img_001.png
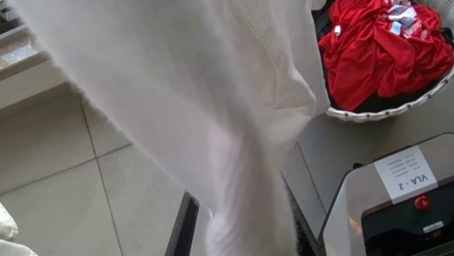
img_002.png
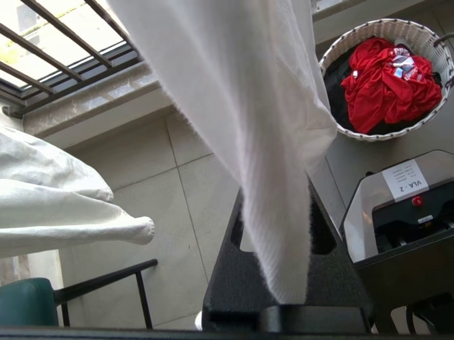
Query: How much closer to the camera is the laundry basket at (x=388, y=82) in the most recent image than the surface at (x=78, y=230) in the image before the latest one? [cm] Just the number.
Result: 47
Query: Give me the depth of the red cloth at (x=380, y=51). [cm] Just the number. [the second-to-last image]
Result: 92
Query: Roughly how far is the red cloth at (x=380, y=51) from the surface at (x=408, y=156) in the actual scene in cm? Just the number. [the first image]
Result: 24
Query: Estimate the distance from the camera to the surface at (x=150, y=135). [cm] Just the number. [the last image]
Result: 146
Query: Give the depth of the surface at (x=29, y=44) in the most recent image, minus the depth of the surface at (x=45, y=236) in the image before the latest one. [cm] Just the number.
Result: -30
